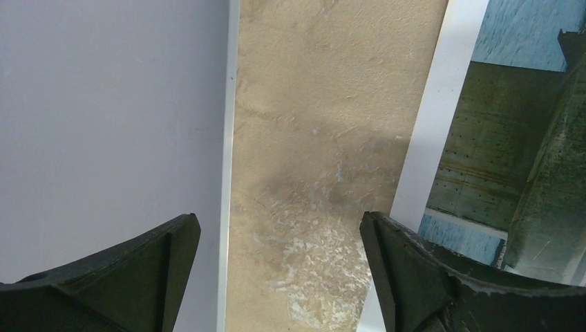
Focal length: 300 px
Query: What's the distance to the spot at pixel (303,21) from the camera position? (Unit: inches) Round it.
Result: 6 in, roughly.
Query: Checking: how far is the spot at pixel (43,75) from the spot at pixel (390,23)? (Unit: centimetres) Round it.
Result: About 16 cm, straight-line.
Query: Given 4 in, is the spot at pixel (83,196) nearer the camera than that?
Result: no
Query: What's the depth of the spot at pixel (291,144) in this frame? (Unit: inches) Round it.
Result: Close to 7 in.
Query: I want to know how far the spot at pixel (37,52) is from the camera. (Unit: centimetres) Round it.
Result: The depth is 12 cm.
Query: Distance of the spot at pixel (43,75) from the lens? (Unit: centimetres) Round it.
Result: Close to 13 cm.
